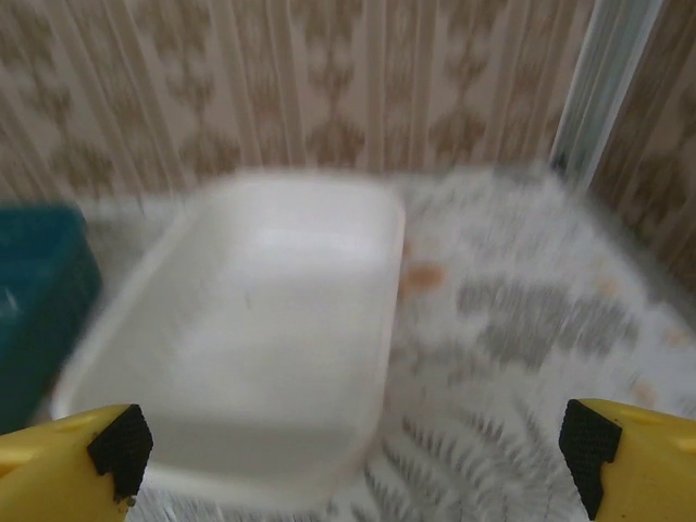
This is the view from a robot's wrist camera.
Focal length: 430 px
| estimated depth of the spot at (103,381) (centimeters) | 23.6 |
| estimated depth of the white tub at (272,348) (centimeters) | 30.2 |
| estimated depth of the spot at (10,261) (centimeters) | 36.3 |
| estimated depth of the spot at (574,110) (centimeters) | 47.5 |
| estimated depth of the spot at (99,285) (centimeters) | 34.9 |
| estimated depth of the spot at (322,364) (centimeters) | 29.0 |
